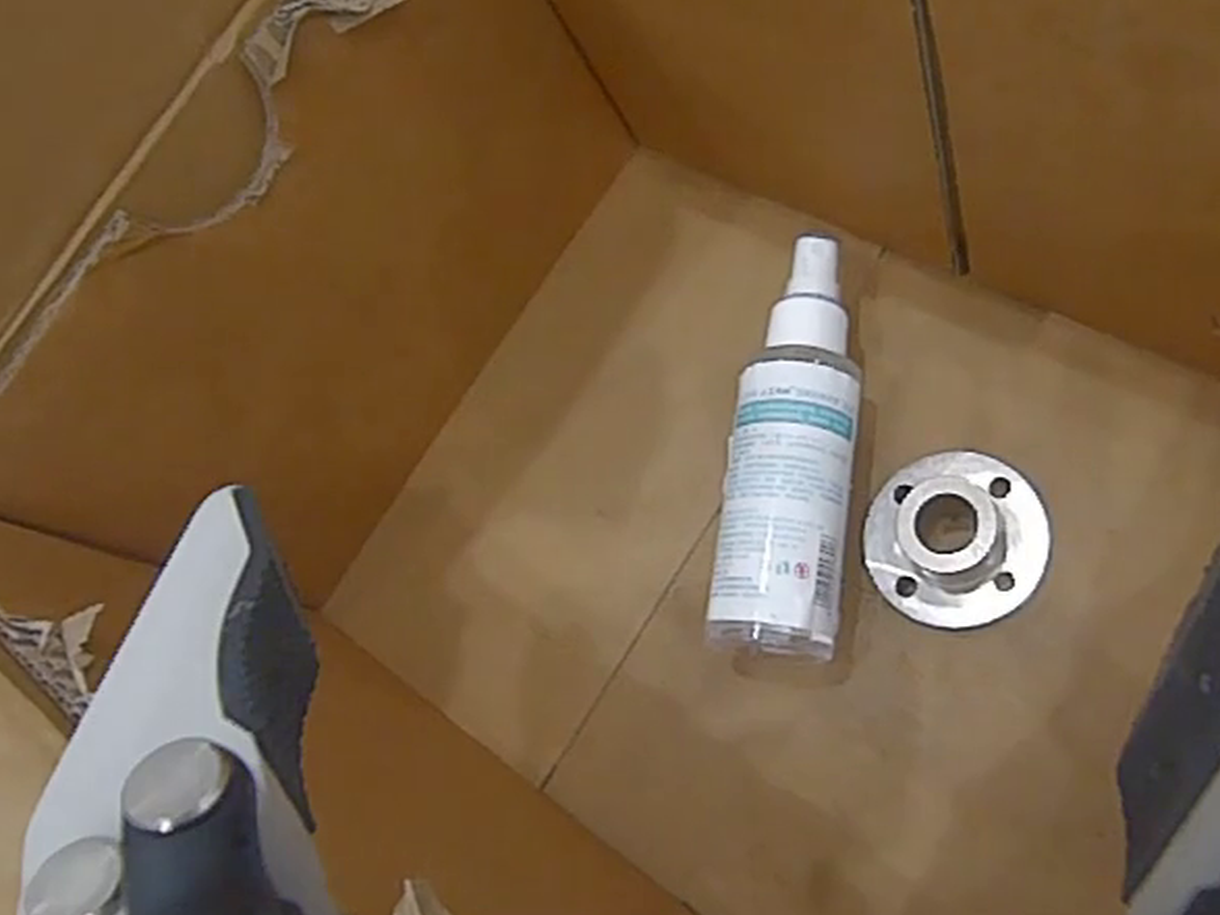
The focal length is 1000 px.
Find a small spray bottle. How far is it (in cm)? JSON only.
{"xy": [787, 490], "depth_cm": 29.7}
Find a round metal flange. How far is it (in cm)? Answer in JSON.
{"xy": [957, 532], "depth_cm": 31.3}
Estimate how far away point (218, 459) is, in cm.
29.9
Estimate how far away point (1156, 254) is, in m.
0.260
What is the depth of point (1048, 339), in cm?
32.4
